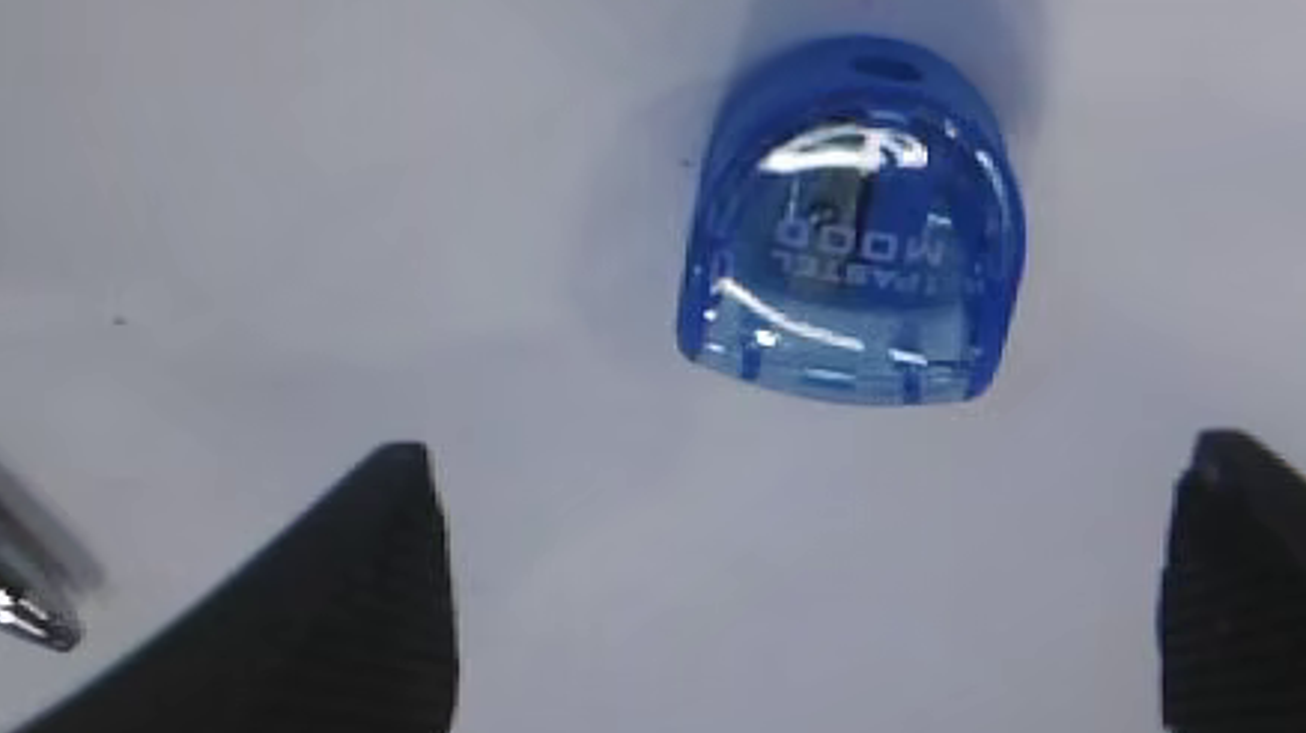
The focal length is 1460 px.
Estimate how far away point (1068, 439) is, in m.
0.184
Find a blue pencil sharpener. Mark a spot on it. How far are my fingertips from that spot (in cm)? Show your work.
Where the fingertips would meet: pixel (800, 479), depth ≈ 12.1 cm
Blue pencil sharpener: pixel (857, 236), depth ≈ 15.4 cm
Forward = object depth - fingertip depth = 15.4 - 12.1 = 3.3 cm
Right of the fingertips ≈ 0.6 cm
Down from the fingertips ≈ -1.9 cm
Distance = √(forward² + right² + down²) = √(3.3² + 0.6² + (-1.9)²) = 3.9 cm
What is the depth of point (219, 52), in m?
0.165
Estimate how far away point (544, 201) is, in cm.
17.2
